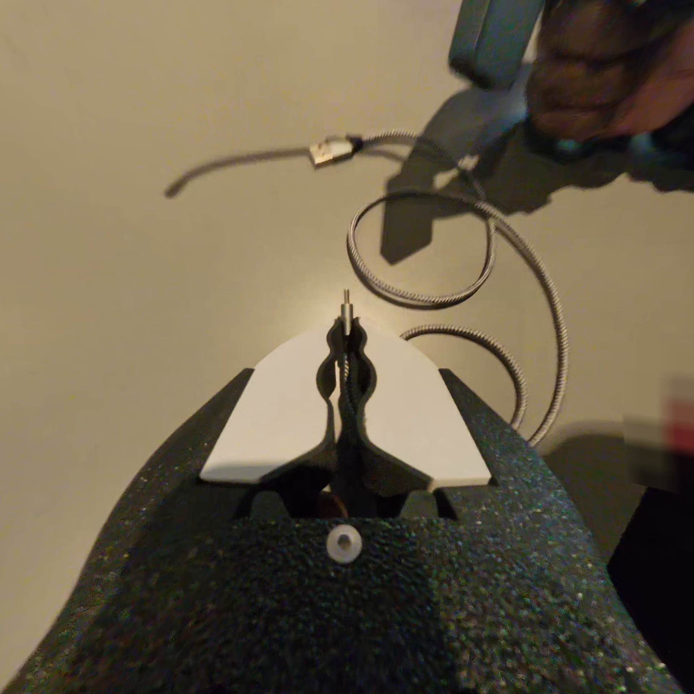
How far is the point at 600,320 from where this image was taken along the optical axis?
17.7cm

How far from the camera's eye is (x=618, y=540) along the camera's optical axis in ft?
0.48

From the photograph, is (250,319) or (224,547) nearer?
(224,547)

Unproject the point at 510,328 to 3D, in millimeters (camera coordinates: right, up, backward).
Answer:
(96, 11, -171)

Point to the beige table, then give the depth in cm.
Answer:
(150, 262), 16.1 cm

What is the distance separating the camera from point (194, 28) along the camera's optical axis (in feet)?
0.68

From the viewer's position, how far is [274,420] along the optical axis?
78mm

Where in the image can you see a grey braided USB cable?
(420, 300)

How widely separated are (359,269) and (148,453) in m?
0.14

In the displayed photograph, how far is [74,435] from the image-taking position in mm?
136

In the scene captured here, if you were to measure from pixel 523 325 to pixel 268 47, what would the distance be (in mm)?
261

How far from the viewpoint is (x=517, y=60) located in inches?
4.13

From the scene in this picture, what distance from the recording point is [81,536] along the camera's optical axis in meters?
0.13

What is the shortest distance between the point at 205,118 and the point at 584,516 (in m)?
0.32

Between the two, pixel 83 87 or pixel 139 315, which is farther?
pixel 83 87

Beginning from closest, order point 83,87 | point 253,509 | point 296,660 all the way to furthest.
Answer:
point 296,660 < point 253,509 < point 83,87

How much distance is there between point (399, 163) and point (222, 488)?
211 millimetres

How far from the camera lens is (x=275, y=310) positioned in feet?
0.53

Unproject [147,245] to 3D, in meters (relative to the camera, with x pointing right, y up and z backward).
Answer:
(-0.112, 0.057, -0.163)
